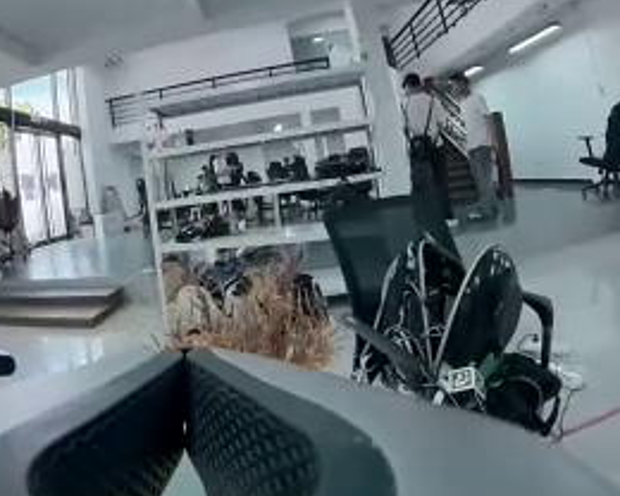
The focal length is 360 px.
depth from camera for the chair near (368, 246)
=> 1.27 metres
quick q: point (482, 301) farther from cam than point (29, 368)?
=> no
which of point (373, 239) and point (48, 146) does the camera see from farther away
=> point (48, 146)
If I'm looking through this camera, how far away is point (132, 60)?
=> 4.07 metres
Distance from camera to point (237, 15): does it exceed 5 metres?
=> no
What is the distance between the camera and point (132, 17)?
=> 2.67 metres
